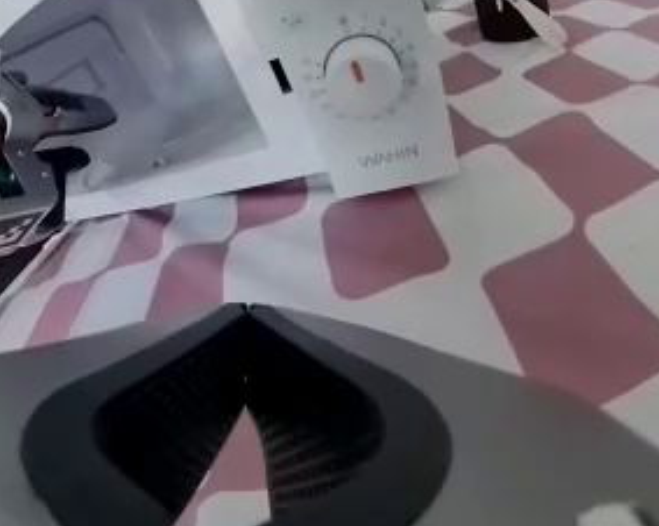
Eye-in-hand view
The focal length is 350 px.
farther object (the spot at (492, 84) | the spot at (208, 408)): the spot at (492, 84)
farther object (the spot at (166, 164) | the spot at (504, 203)): the spot at (166, 164)
farther object (the spot at (497, 161) | the spot at (310, 103)): the spot at (497, 161)
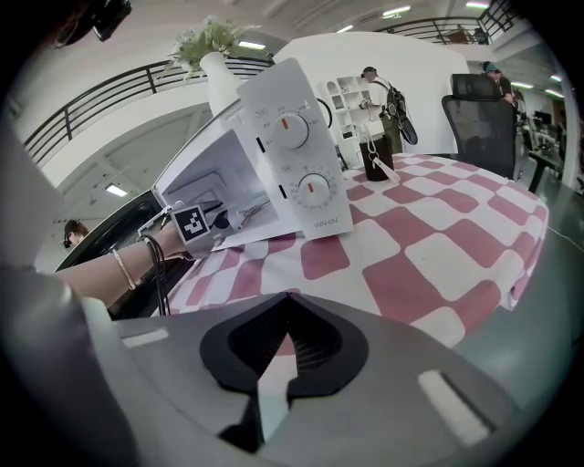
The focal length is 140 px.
farther object (the spot at (224, 295) | the spot at (315, 281)): the spot at (224, 295)
farther object (the spot at (256, 107) | the spot at (380, 138)): the spot at (380, 138)
farther object (the spot at (283, 252) | the spot at (338, 177)): the spot at (283, 252)
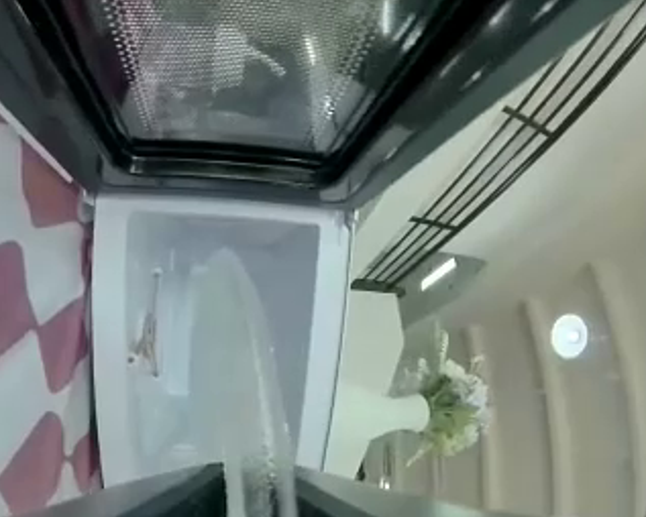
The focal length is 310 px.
farther object (the spot at (479, 475) | the spot at (284, 161)): the spot at (479, 475)
farther object (the spot at (388, 420) | the spot at (502, 255)): the spot at (502, 255)
farther object (the spot at (380, 300) | the spot at (347, 188)): the spot at (380, 300)
